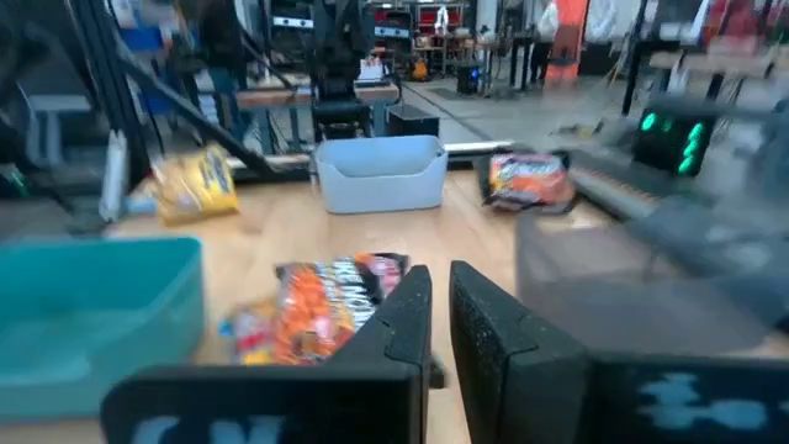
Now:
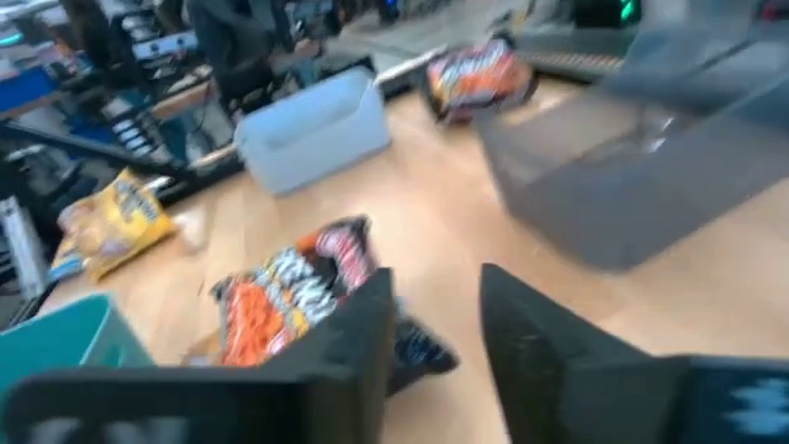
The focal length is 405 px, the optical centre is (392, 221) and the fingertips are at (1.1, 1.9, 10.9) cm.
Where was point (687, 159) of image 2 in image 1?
[665, 304]
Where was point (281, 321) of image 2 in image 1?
[328, 308]
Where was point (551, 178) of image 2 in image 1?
[562, 283]
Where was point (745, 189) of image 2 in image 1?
[710, 347]
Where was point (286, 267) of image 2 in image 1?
[342, 272]
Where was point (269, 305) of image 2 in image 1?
[321, 294]
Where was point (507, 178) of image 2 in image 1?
[526, 270]
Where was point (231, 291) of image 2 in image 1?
[295, 273]
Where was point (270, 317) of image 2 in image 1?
[320, 302]
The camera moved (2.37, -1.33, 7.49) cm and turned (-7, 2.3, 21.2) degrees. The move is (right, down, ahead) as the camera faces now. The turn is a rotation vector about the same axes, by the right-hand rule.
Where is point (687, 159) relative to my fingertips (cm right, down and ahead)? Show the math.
Match in image 1: (665, 304)
Lens distortion: small
With the camera's turn undone = (665, 304) rotated by (7, -2.3, -21.2) degrees = (644, 155)
Disparity in x = 644 - 687 = -43 px
Pixels from centre = 644 - 392 = 252 px
Depth = (focal length × move right - pixels from centre × move ahead) / disparity = (405 × 2.37 - 252 × 7.49) / (-43) = (959.85 - 1887.48) / (-43) = -927.63 / (-43) = 21.6 cm
Right of the camera ≈ 15.9 cm
Down from the camera ≈ -3.3 cm
Offset = (right, down, depth) - fingertips = (15.9, -3.3, 21.6) - (1.1, 1.9, 10.9) = (14.8, -5.2, 10.7) cm
Would the fingertips close on that exact spot? no
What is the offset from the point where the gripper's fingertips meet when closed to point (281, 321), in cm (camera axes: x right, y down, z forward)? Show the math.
Match in image 1: (328, 308)
Lens distortion: small
With the camera's turn undone = (328, 308) rotated by (7, -2.3, -21.2) degrees = (340, 279)
Disparity in x = 340 - 281 = 59 px
Pixels from centre = 340 - 392 = -52 px
Depth = (focal length × move right - pixels from centre × move ahead) / disparity = (405 × 2.37 - (-52) × 7.49) / 59 = (959.85 - (-389.48)) / 59 = 1349.33 / 59 = 22.9 cm
Right of the camera = (x - centre x) × depth / focal length = (281 - 392) × 22.9 / 405 = -6.3 cm
Down from the camera = (y - centre y) × depth / focal length = (321 - 221) × 22.9 / 405 = 5.7 cm
Offset = (right, down, depth) - fingertips = (-6.3, 5.7, 22.9) - (1.1, 1.9, 10.9) = (-7.4, 3.8, 12.0) cm
Would the fingertips close on that exact spot? no
